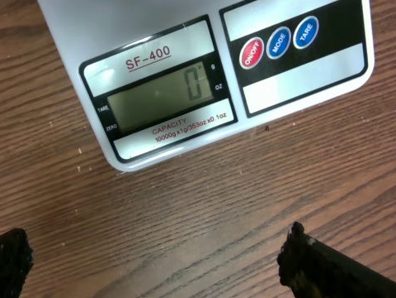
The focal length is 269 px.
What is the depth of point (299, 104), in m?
0.145
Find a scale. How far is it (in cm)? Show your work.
Position in the image: (169, 91)
Endpoints: (73, 85), (361, 85)
Apparent size = 361 − 73 = 288 px
Physical size ≈ 15.2 cm
Distance from the camera = focal length × physical size / apparent size = 269 × 15.2 / 288 = 14.2 cm
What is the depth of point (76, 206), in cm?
16.7
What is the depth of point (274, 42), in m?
0.134
